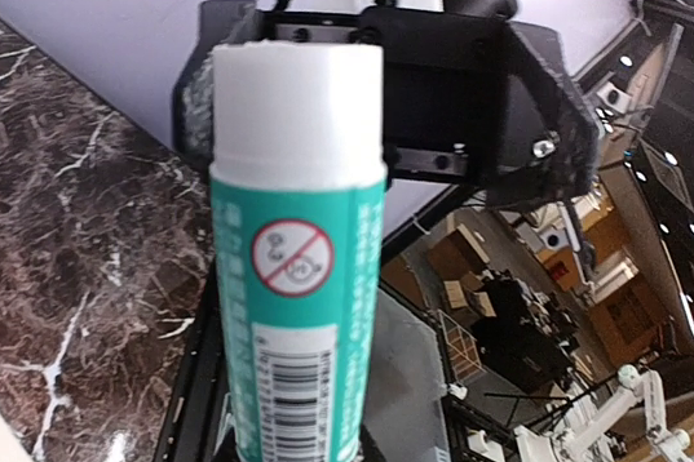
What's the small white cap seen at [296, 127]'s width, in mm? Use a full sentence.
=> The small white cap seen at [296, 127] is roughly 20 millimetres across.
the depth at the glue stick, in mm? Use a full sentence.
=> The camera's distance to the glue stick comes out to 49 millimetres.
